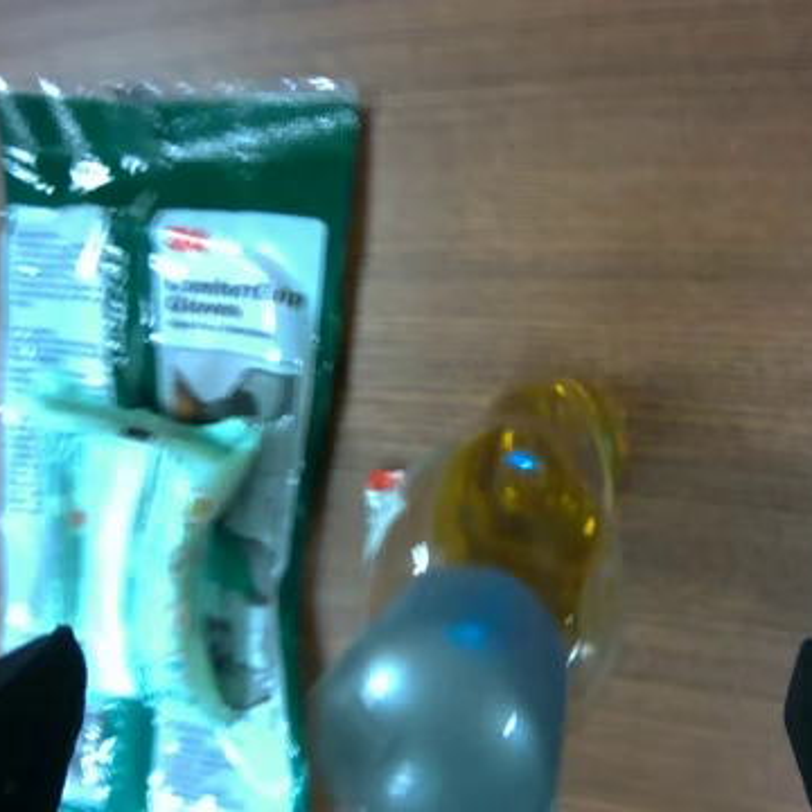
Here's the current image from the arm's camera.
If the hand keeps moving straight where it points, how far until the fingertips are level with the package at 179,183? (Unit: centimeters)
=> around 18.7 centimeters
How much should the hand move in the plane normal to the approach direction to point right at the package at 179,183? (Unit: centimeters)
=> left: 8.9 centimeters; up: 3.6 centimeters
